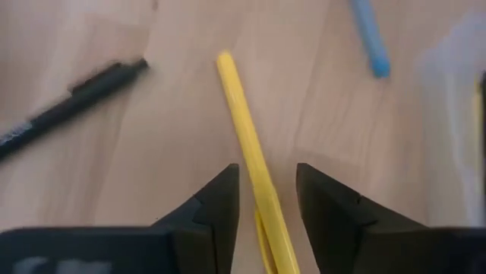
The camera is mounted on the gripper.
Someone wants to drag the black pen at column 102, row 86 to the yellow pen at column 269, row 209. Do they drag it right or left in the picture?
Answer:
Right
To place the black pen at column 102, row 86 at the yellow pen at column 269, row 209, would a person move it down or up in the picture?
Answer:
Down
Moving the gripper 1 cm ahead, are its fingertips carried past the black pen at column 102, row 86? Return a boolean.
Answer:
False
